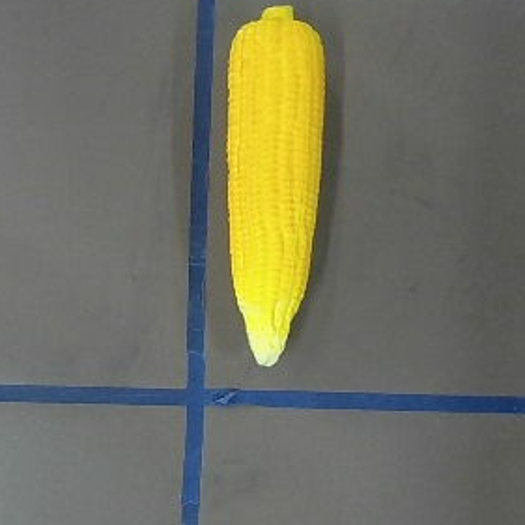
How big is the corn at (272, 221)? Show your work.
Physical size ≈ 19.0 cm
Opposite edges: (269, 365), (278, 6)
Size in the image = √((278 - 269)² + (365 - 6)²) = 359 px
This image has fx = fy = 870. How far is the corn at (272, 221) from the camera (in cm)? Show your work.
Distance = focal length · physical size / size in the image = 870 · 19.0 / 359 = 46.0 cm
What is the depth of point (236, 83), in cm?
45.9
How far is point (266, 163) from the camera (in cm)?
45.1
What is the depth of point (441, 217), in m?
0.495
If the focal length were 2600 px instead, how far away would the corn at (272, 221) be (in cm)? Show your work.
Distance = focal length · physical size / size in the image = 2600 · 19.0 / 359 = 137.6 cm
